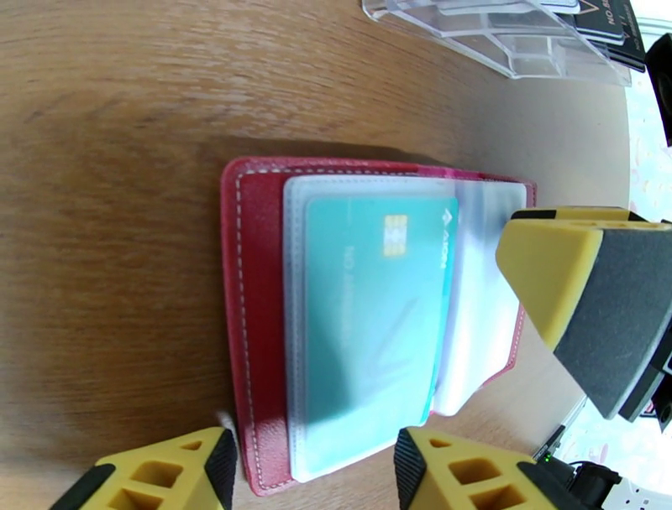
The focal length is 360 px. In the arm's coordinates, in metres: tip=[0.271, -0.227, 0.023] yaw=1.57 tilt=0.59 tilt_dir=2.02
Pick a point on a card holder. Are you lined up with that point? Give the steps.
Card holder: pixel (251, 336)
Spot straight below the gripper: (313, 421)
Error right in the image: about -0.016 m
Error up in the image: about 0.031 m
Image right, in the arm's axes = (cos(yaw), sin(yaw)) = (cos(1.57), sin(1.57)) = (0.001, 1.000)
Image up, in the arm's axes = (-sin(yaw), cos(yaw)) = (-1.000, 0.001)
Move = error right * image right + error up * image up = -0.016 * (0.001, 1.000) + 0.031 * (-1.000, 0.001) = (-0.031, -0.016) m
Goal = tip + move = (0.271, -0.227) + (-0.031, -0.016) = (0.240, -0.243) m
Length of the move = sqrt((-0.031)^2 + (-0.016)^2) = 0.035 m
Lined up (within 0.02 m)? 0.035 >= 0.02, so no
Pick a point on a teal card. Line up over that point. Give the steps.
Teal card: pixel (370, 327)
Spot straight below the gripper: (313, 421)
Error right in the image: about 0.018 m
Error up in the image: about 0.028 m
Image right, in the arm's axes = (cos(yaw), sin(yaw)) = (cos(1.57), sin(1.57)) = (0.001, 1.000)
Image up, in the arm's axes = (-sin(yaw), cos(yaw)) = (-1.000, 0.001)
Move = error right * image right + error up * image up = 0.018 * (0.001, 1.000) + 0.028 * (-1.000, 0.001) = (-0.028, 0.018) m
Goal = tip + move = (0.271, -0.227) + (-0.028, 0.018) = (0.243, -0.209) m
Length of the move = sqrt((-0.028)^2 + 0.018^2) = 0.033 m
Lined up already (within 0.02 m)? 0.033 >= 0.02, so no
